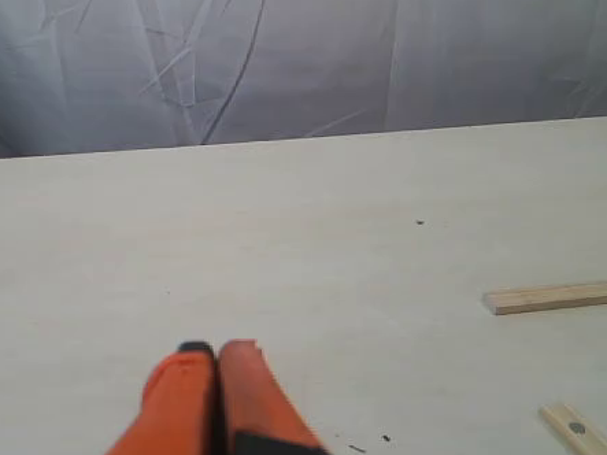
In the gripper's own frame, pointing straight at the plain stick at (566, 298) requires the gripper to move down.
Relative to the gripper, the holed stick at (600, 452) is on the right.
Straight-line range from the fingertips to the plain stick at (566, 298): 410 mm.
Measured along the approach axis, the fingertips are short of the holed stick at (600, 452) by 178 mm.
